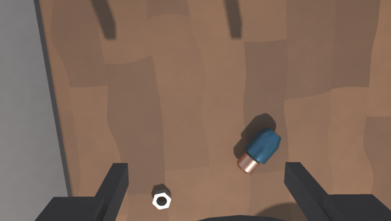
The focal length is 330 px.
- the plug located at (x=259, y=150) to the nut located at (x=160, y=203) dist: 88mm
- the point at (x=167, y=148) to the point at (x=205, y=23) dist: 95mm
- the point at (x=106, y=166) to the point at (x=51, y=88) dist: 896mm
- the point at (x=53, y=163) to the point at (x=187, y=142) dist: 913mm
